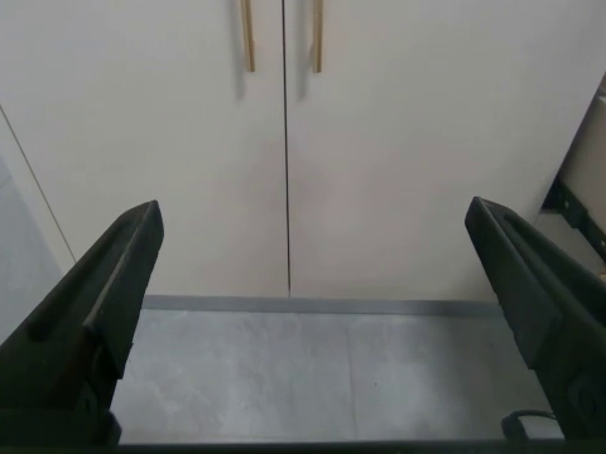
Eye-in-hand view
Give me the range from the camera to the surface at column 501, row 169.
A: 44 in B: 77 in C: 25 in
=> C
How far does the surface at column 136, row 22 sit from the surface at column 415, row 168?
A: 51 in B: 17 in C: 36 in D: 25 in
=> B
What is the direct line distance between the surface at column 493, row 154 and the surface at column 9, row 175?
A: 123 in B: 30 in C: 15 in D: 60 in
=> B
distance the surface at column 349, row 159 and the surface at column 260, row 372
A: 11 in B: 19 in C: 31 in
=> B
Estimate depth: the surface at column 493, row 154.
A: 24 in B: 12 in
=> A
